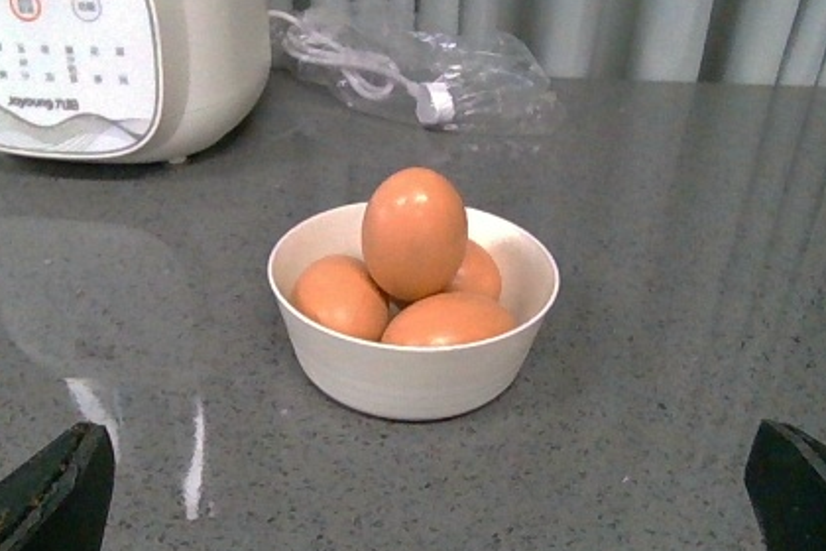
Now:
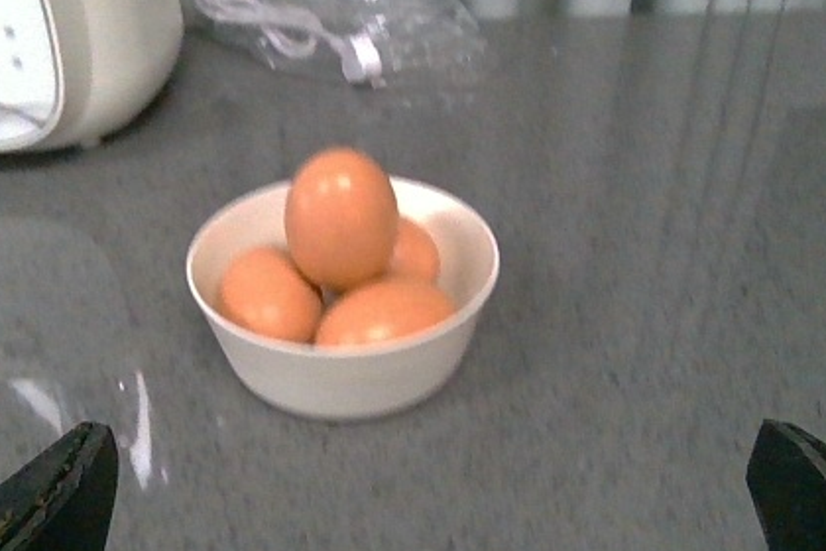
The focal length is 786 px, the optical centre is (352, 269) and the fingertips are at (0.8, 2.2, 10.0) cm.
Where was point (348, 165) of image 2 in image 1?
[426, 183]
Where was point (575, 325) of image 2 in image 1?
[627, 356]
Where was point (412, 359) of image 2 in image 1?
[470, 365]
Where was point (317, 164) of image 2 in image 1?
[396, 180]
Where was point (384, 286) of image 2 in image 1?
[449, 298]
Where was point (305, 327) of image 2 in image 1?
[373, 329]
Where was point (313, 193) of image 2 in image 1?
[391, 206]
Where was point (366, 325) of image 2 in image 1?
[430, 331]
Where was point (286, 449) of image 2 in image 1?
[345, 441]
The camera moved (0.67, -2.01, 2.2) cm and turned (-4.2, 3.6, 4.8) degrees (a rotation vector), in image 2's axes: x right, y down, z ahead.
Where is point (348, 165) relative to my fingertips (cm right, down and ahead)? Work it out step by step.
Match in image 1: (426, 183)
Lens distortion: small
Corrected for the turn = (426, 183) rotated by (4.2, -3.6, -4.8) degrees = (367, 121)
Disparity in y = 121 − 165 = -44 px
Pixels from centre = 121 − 269 = -148 px
Depth = (focal length × move down − pixels from centre × move ahead) ÷ disparity = (786 × (-2.01) − (-148) × 2.2) ÷ (-44) = (-1579.86 − (-325.6)) ÷ (-44) = -1254.26 ÷ (-44) = 28.5 cm
Right of the camera = (x − centre x) × depth ÷ focal length = (348 − 352) × 28.5 ÷ 786 = -0.1 cm
Down from the camera = (y − centre y) × depth ÷ focal length = (165 − 269) × 28.5 ÷ 786 = -3.8 cm
From the fingertips = (right, down, depth) − fingertips = (-0.1, -3.8, 28.5) − (0.8, 2.2, 10.0) = (-0.9, -6.0, 18.5) cm
Between the fingers? no
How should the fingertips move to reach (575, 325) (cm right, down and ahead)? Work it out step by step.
Match in image 1: (627, 356)
Lens distortion: small
Corrected for the turn = (627, 356) rotated by (4.2, -3.6, -4.8) degrees = (575, 276)
Disparity in y = 276 − 325 = -49 px
Pixels from centre = 276 − 269 = 7 px
Depth = (focal length × move down − pixels from centre × move ahead) ÷ disparity = (786 × (-2.01) − 7 × 2.2) ÷ (-49) = (-1579.86 − 15.4) ÷ (-49) = -1595.26 ÷ (-49) = 32.6 cm
Right of the camera = (x − centre x) × depth ÷ focal length = (575 − 352) × 32.6 ÷ 786 = 9.2 cm
Down from the camera = (y − centre y) × depth ÷ focal length = (325 − 269) × 32.6 ÷ 786 = 2.3 cm
From the fingertips = (right, down, depth) − fingertips = (9.2, 2.3, 32.6) − (0.8, 2.2, 10.0) = (8.4, 0.1, 22.6) cm
Between the fingers? no
